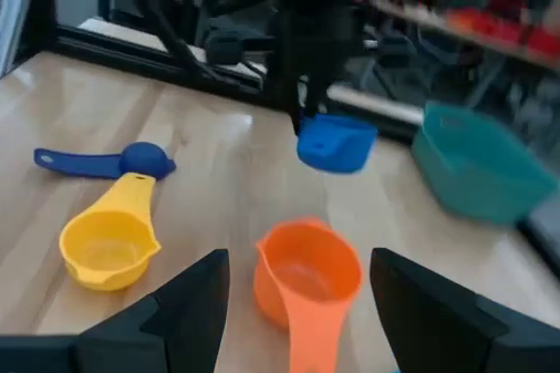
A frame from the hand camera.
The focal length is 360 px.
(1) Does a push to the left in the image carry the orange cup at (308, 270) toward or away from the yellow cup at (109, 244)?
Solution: toward
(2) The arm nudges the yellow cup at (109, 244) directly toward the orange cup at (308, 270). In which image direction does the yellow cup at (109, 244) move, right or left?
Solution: right
